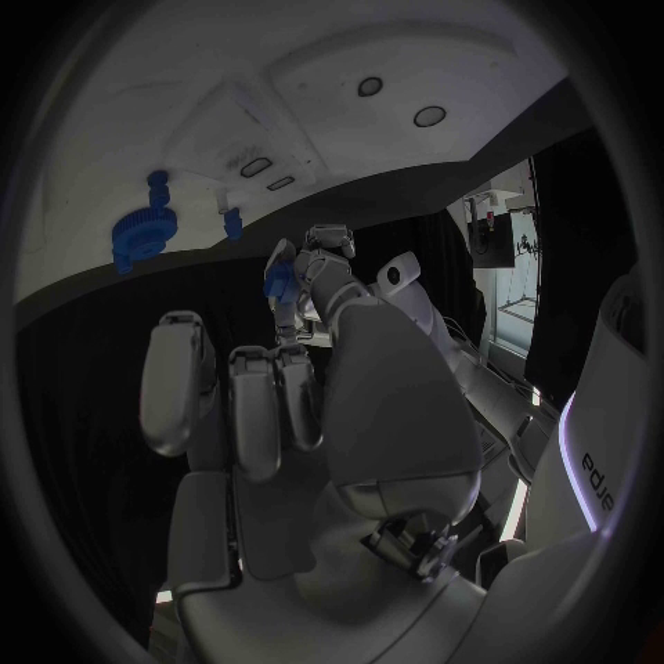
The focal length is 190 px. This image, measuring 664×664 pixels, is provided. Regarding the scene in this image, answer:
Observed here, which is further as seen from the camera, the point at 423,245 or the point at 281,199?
the point at 423,245

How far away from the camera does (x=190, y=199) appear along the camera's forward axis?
118mm

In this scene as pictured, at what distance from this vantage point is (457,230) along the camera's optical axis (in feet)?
3.386

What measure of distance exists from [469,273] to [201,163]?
61.11 inches

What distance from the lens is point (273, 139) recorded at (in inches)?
3.66

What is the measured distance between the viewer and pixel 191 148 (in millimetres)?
69

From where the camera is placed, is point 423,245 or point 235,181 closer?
point 235,181

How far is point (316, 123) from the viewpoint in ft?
0.295

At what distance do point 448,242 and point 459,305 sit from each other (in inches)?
13.77

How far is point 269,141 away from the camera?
3.70 inches

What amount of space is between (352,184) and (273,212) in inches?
4.52

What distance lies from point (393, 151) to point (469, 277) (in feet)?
4.606

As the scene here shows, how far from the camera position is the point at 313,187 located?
194mm

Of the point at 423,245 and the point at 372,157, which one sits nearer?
the point at 372,157

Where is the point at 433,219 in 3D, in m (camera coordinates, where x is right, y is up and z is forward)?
(0.656, 0.542, 0.952)

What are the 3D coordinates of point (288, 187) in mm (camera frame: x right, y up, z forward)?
(-40, 122, 174)

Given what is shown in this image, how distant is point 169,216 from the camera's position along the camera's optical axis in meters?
0.113
